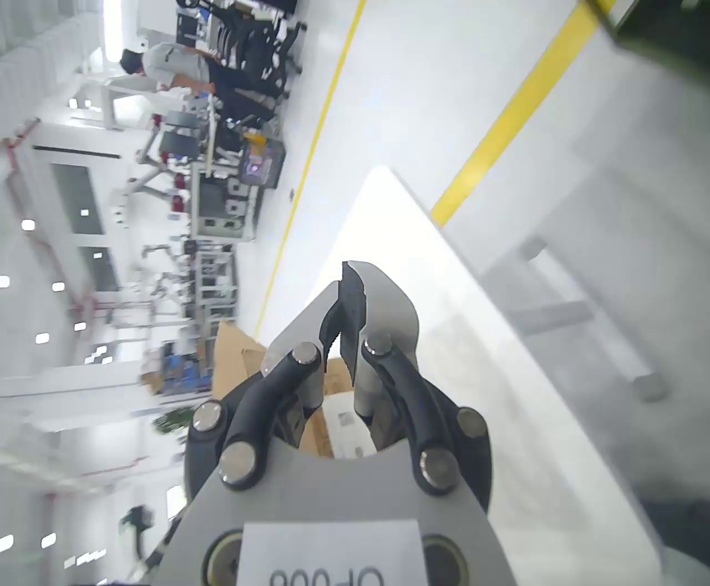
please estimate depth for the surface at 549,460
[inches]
9.1 in
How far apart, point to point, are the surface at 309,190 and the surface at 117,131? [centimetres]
490.6 cm
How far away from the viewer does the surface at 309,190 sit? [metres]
2.194 m
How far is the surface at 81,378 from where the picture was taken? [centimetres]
460.0 cm
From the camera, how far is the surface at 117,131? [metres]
4.541 m
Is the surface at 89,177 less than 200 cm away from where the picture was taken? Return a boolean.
false
